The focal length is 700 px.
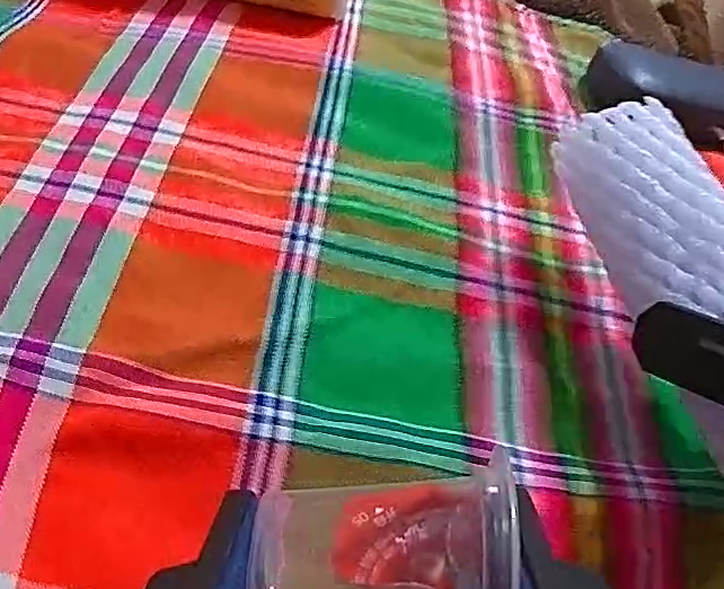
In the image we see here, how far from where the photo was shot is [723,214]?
16.9 cm

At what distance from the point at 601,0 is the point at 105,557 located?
496 millimetres

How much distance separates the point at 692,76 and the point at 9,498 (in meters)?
0.346

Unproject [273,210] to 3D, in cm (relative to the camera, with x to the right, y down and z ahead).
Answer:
(-2.6, -2.5, 20.4)

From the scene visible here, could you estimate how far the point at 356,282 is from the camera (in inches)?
7.66

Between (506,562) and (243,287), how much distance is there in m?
0.110

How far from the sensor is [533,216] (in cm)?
23.8

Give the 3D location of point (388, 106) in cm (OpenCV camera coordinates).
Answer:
(1.0, -7.2, 25.8)

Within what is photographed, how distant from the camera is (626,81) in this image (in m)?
0.299

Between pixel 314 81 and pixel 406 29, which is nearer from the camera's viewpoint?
pixel 314 81

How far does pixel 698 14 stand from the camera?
0.517 meters

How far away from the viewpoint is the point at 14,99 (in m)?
0.208

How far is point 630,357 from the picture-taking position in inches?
8.08

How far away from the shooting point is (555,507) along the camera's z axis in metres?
0.162

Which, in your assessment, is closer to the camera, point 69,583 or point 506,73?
point 69,583

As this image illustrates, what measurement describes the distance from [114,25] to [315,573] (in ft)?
0.766

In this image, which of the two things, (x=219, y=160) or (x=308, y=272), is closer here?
(x=308, y=272)

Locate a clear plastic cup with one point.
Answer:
(390, 582)

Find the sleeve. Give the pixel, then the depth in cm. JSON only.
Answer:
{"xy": [683, 227], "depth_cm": 17.0}
